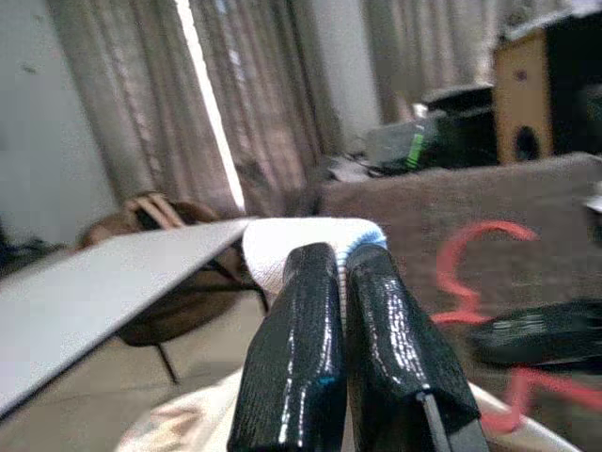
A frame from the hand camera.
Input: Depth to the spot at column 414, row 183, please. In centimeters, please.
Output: 53.4 cm.
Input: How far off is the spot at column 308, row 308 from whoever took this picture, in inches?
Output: 2.6 in.
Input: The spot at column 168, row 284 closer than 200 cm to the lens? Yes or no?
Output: Yes.
